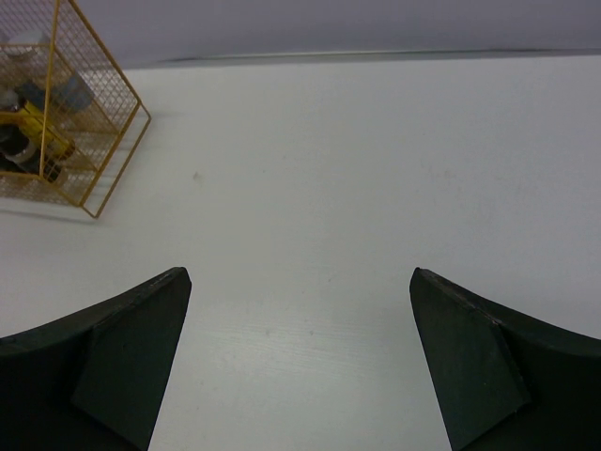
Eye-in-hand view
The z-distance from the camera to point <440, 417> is 15 in.
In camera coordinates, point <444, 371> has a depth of 4 in.
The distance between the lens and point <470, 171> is 20 in.
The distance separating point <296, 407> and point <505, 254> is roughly 12 in.
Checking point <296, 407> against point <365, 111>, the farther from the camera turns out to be point <365, 111>.
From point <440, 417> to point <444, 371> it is 12 in.
